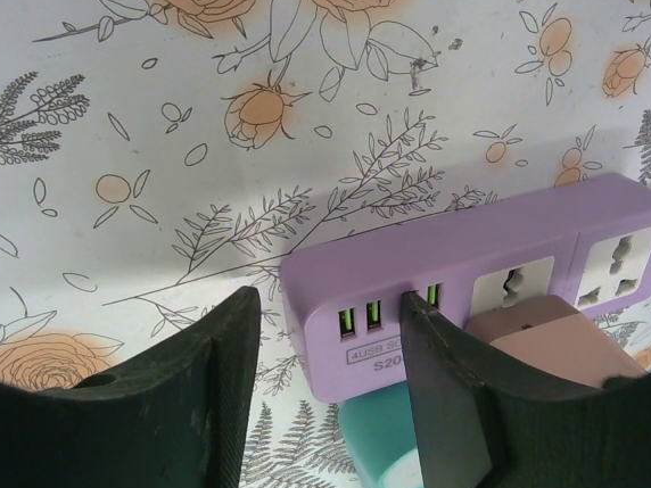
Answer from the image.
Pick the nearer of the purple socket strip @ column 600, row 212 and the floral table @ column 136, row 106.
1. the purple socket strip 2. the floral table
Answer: 2
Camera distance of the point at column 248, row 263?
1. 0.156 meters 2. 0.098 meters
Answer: 1
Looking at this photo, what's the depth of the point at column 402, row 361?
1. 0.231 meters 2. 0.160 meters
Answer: 2
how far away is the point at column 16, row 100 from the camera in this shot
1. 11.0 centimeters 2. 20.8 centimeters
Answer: 1
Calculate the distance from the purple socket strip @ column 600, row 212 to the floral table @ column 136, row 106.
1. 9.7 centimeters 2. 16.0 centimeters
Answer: 2
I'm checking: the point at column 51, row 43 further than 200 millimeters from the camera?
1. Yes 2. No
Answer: 2
